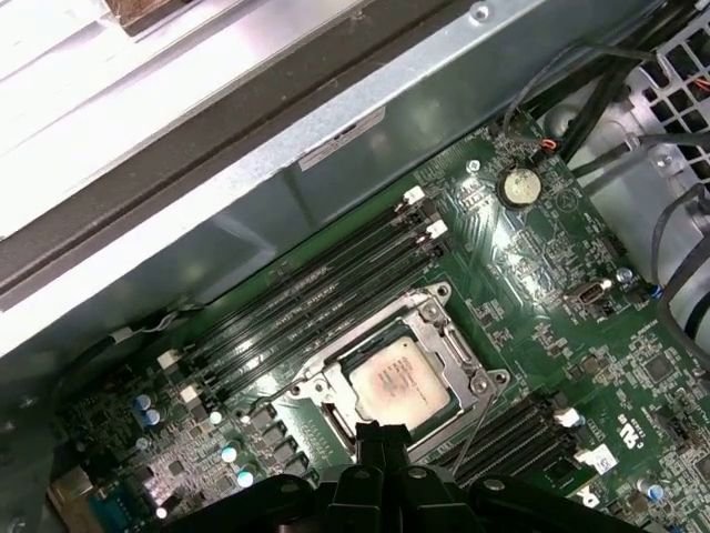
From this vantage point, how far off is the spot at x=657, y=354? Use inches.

9.3

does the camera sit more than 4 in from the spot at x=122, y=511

yes

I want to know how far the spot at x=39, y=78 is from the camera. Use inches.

10.1

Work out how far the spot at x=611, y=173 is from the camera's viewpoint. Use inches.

10.0

